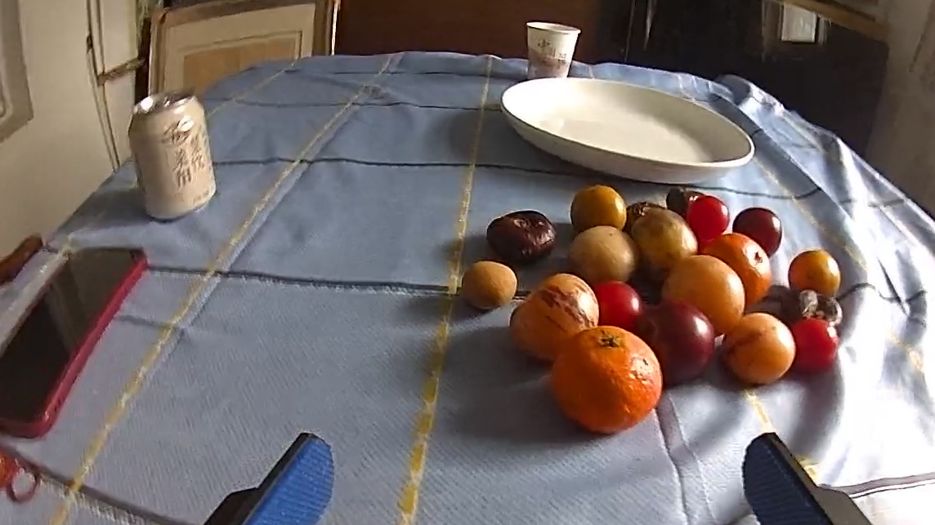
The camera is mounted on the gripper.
In normalised coordinates running from -1 at the right edge to +1 at the left edge, is the white oval plate at column 614, row 128's horizontal coordinate positive or negative? Answer: Negative.
To get the white oval plate at column 614, row 128 out of the picture by the shortest sideways route, do I slide it left or right? Answer: Right.
